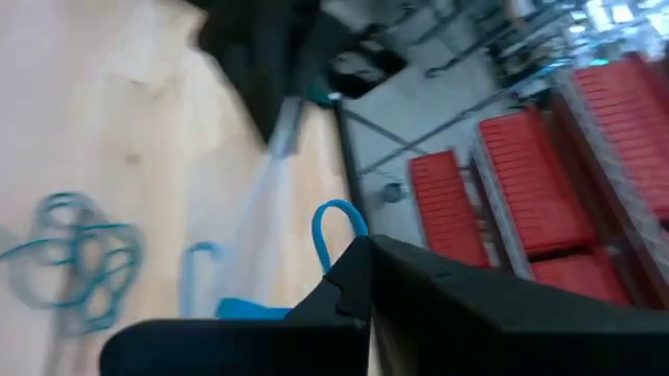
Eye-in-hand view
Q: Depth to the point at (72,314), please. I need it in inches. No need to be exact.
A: about 10 in
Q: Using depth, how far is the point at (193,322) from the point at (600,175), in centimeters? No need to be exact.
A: about 127 cm
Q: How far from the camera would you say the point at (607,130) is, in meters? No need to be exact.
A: about 1.00 m
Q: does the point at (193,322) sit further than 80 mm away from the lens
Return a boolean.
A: false
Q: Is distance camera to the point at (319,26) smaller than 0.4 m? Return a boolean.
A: true
